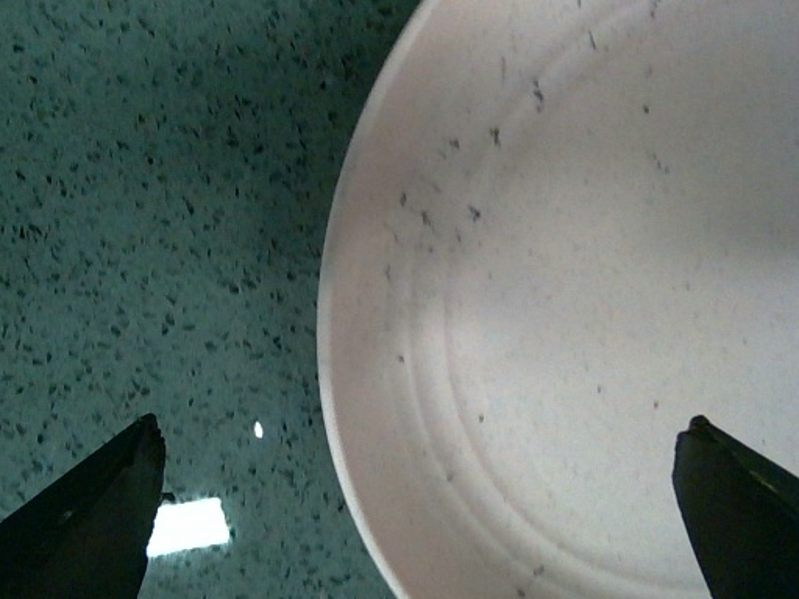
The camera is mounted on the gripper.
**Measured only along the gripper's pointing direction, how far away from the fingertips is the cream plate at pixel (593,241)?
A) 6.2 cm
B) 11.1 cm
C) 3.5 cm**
A

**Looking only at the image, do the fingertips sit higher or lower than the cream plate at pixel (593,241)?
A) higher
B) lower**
B

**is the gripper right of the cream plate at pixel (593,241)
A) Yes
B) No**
B

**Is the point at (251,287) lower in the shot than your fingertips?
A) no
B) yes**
A

